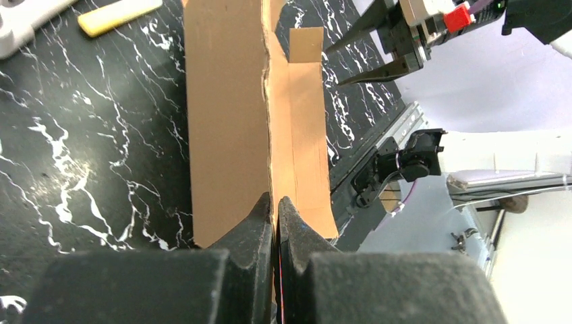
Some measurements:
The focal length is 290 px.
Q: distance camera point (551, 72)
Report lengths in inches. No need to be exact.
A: 24 in.
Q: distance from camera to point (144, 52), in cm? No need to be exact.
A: 39 cm.
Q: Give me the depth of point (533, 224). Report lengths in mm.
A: 2462 mm.
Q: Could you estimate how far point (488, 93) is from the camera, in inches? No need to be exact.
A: 27 in.
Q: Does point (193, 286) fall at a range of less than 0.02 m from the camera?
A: No.
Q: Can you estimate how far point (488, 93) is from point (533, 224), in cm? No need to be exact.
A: 252 cm.
